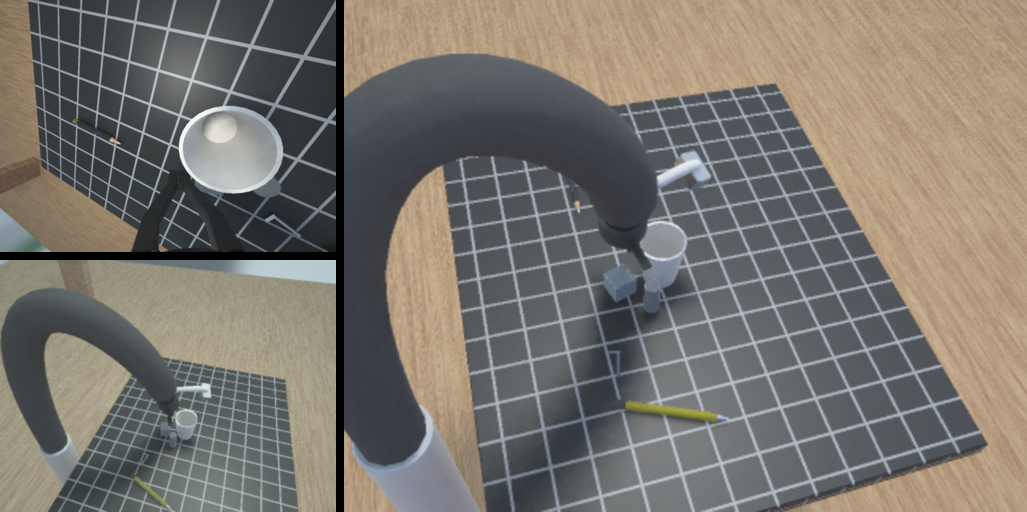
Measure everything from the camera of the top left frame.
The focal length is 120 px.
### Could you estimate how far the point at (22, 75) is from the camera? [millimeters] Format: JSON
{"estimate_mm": 1722}

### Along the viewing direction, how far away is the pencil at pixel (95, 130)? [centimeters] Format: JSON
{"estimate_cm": 22}

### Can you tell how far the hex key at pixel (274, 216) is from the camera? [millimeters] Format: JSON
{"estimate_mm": 162}

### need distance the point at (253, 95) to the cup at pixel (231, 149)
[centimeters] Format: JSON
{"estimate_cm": 7}

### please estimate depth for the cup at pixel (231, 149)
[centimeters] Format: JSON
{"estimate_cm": 14}

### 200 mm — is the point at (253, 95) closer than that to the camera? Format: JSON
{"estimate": true}

